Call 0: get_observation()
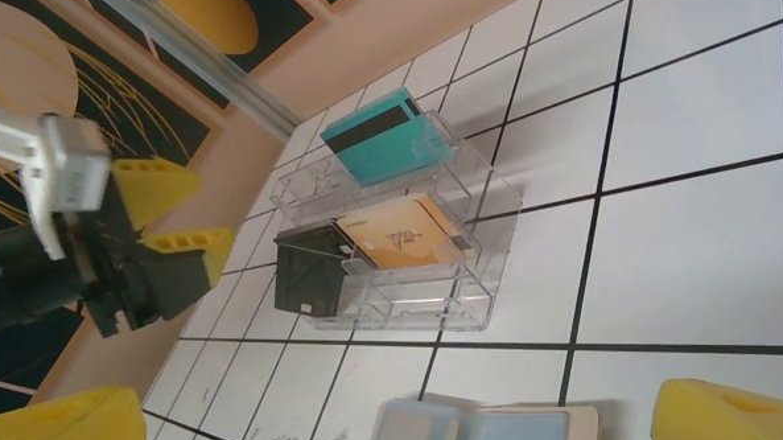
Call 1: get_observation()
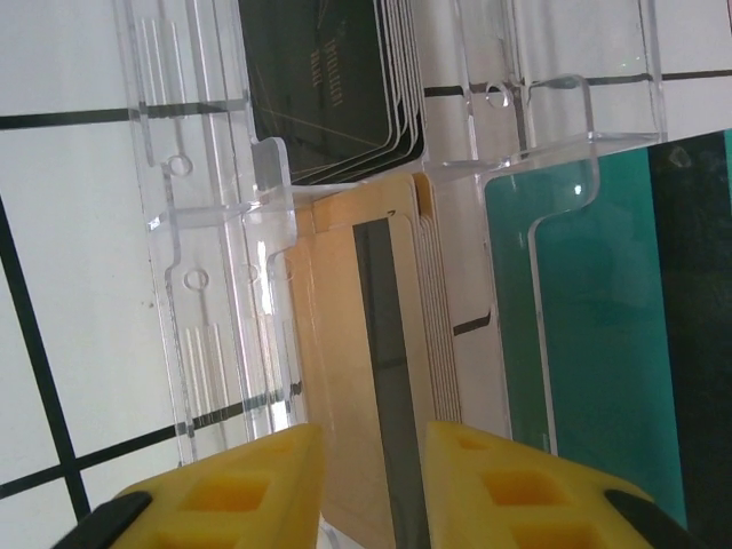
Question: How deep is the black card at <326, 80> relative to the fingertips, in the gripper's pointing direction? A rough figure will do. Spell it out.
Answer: four centimetres

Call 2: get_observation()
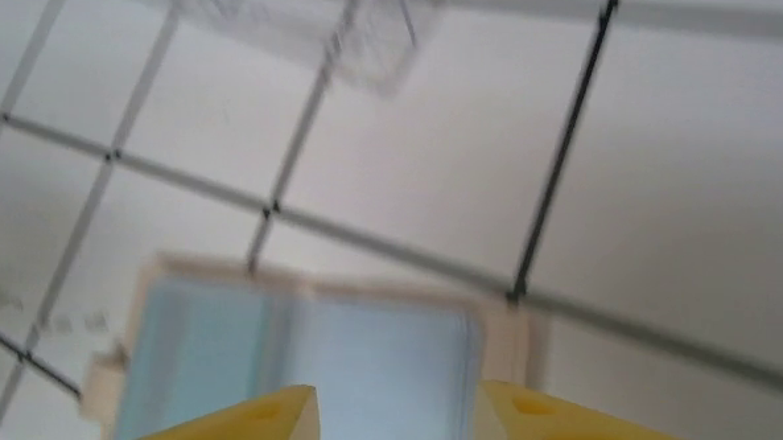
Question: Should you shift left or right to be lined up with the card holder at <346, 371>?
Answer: left

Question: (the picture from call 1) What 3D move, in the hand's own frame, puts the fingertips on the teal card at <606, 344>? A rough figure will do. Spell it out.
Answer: five centimetres right, then two centimetres up, then one centimetre forward

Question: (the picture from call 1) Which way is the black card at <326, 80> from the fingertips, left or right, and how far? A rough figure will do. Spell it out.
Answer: one centimetre left

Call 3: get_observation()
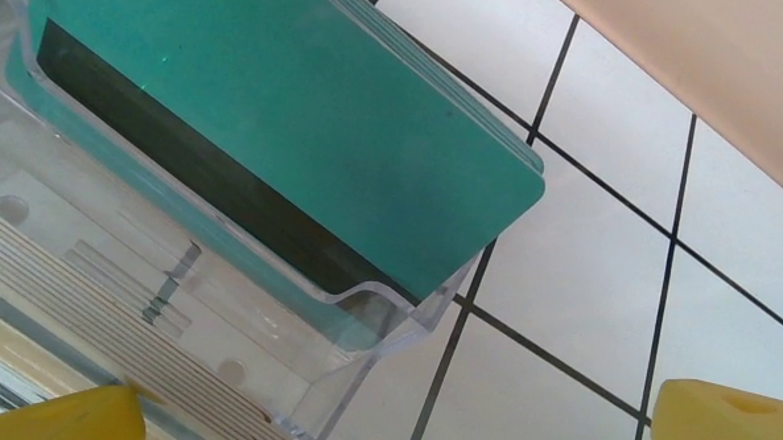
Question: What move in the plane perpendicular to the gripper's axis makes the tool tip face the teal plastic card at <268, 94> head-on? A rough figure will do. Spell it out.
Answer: two centimetres left, then five centimetres up

